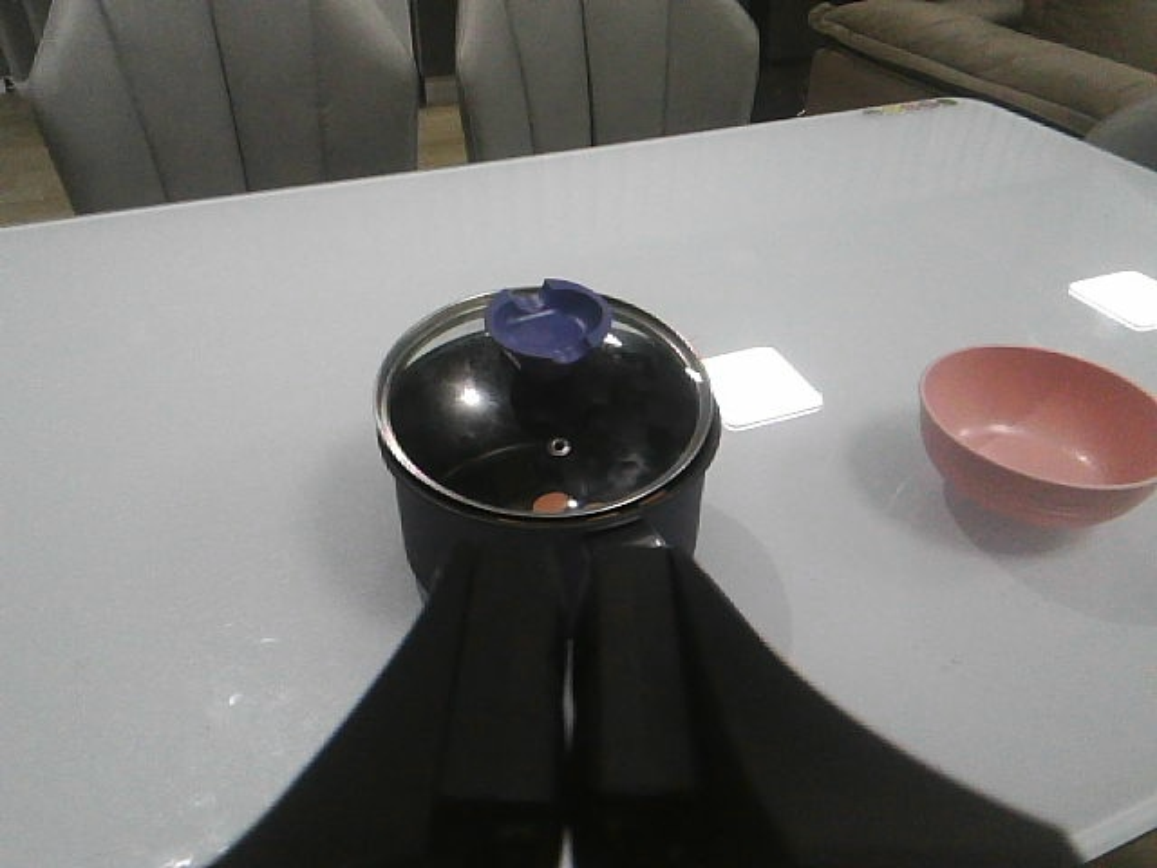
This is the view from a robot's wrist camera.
**Question:** What's the span of the lid along its longest direction?
A. 27 centimetres B. 17 centimetres
**Answer:** B.

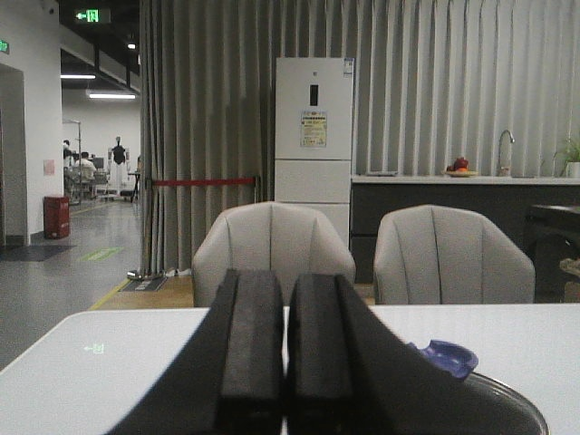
**Question:** What's the span of the small notice near (313, 122) along its longest direction?
A. 14 centimetres B. 26 centimetres
**Answer:** B.

